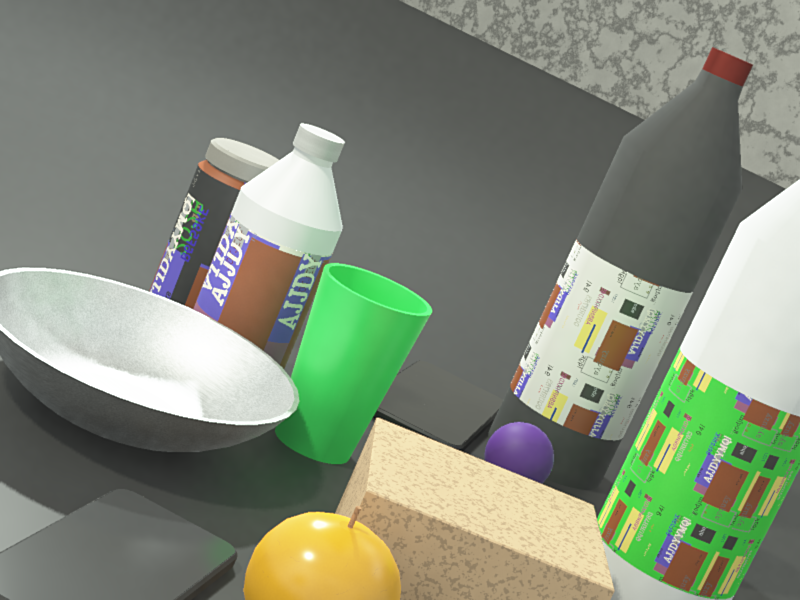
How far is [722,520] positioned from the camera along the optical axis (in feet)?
2.738

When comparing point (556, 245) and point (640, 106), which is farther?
point (640, 106)

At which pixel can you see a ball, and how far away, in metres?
(521, 451), 0.986 metres

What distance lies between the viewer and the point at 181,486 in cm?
80.9

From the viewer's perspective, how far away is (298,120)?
2.046 meters

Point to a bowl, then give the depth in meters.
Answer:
(137, 363), 0.923 meters

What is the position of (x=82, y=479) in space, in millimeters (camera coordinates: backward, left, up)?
(-769, 159, -90)

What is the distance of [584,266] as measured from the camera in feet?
3.426

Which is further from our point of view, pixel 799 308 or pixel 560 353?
pixel 560 353

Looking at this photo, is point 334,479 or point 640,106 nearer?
point 334,479

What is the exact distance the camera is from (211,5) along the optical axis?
2.861 m

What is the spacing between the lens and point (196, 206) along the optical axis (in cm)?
104.4

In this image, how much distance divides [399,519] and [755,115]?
3.810 m

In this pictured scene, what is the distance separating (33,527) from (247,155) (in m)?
0.405

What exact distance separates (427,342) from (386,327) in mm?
380

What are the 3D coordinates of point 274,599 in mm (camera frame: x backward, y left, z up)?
(-657, 54, -128)

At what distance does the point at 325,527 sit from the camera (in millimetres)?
672

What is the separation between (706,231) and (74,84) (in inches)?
34.48

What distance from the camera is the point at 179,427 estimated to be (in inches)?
30.90
